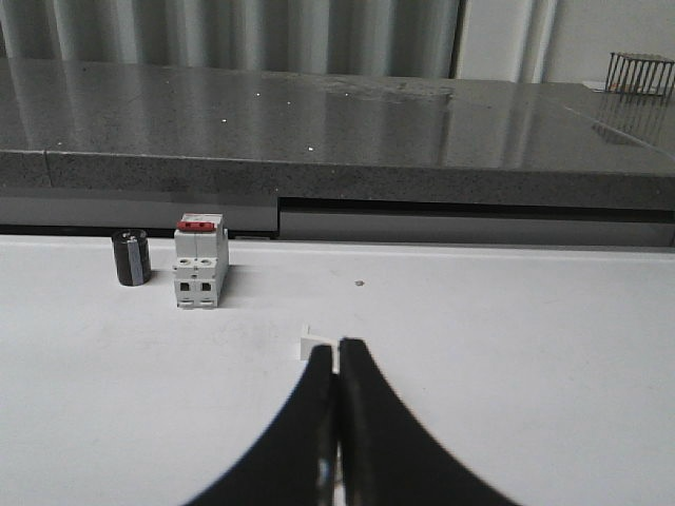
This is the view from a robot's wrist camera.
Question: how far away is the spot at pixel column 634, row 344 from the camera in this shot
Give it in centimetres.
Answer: 44.4 cm

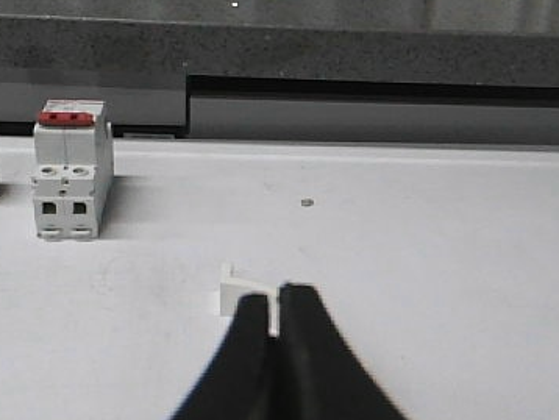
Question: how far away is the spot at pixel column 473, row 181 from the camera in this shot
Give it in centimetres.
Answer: 55.2 cm

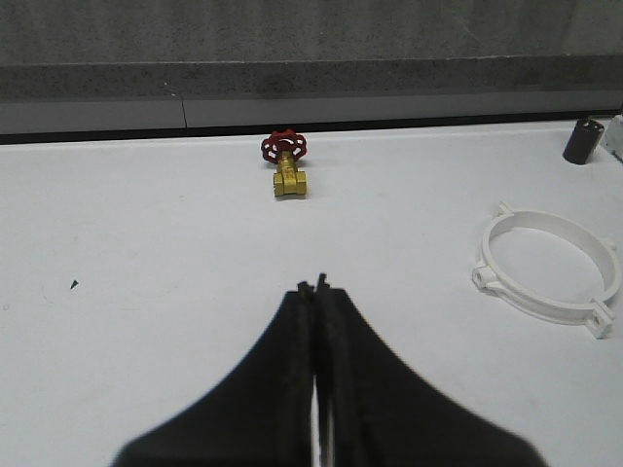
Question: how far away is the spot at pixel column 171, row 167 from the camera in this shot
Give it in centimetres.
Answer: 54.6 cm

